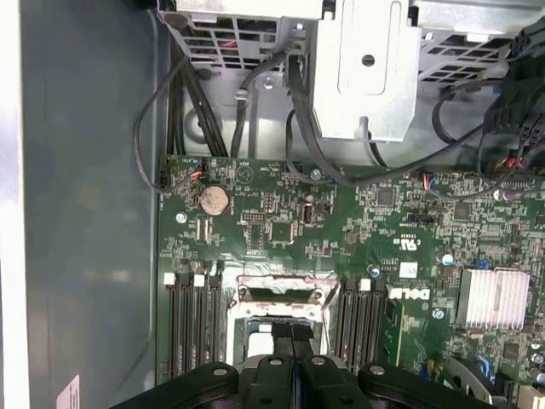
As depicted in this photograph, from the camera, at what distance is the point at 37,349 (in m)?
0.114

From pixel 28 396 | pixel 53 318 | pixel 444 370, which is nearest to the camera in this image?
pixel 28 396

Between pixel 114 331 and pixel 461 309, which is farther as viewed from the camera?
pixel 461 309

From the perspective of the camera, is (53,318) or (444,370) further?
(444,370)

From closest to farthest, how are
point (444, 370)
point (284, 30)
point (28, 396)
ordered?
point (28, 396) → point (284, 30) → point (444, 370)

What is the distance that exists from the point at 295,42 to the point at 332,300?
0.583 feet

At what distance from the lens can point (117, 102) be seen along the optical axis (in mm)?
169

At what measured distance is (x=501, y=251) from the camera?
0.830ft

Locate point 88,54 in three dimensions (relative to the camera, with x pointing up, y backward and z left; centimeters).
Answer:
(6.4, -13.8, 7.6)

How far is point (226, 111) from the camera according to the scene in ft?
0.829

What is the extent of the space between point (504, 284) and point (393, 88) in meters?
0.184

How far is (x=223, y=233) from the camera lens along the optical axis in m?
0.246

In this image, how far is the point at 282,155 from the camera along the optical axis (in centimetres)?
25.4

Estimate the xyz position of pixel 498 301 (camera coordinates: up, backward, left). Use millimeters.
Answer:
(-68, -247, -168)

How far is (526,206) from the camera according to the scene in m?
0.250

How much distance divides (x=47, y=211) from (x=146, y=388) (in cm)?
18.7

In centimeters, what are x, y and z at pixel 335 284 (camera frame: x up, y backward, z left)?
(-5.6, -25.2, -4.7)

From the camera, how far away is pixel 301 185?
0.803 feet

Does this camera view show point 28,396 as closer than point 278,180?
Yes

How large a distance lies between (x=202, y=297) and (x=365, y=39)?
0.644 ft

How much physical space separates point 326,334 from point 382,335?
0.041 m

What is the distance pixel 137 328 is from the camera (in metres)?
0.219

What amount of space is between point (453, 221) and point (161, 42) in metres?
0.246
